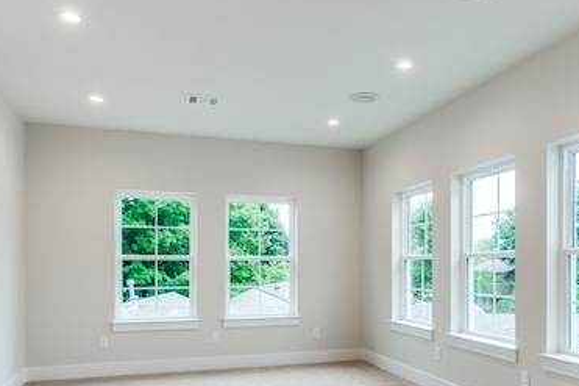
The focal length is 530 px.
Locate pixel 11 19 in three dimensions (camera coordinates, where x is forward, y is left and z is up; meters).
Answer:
(3.52, 1.62, 1.01)

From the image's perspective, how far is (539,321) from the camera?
3396mm

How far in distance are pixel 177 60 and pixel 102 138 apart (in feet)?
7.73

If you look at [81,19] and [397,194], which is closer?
[81,19]

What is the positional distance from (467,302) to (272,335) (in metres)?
2.54

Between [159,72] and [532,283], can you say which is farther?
[159,72]

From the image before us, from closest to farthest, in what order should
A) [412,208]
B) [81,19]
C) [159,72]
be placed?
[81,19], [159,72], [412,208]

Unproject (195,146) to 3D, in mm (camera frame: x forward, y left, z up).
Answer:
(6256, 1023, 502)

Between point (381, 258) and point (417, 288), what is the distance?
0.65 m

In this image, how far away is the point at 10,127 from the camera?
5282 mm

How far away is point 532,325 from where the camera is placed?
3454mm

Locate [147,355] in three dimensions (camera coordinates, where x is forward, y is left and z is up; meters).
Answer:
(5.85, 1.52, -1.77)

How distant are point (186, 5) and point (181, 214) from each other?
331 cm

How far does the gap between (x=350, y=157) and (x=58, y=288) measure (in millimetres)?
3546

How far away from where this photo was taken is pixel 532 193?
3559 mm

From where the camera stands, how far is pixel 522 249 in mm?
3636

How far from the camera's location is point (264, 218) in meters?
6.43

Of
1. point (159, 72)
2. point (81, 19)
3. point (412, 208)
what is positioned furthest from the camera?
point (412, 208)

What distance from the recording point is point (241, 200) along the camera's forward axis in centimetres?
638

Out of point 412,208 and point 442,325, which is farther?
point 412,208

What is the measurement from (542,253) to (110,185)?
443 cm

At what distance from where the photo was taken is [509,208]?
3990 mm

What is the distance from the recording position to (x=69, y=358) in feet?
18.7
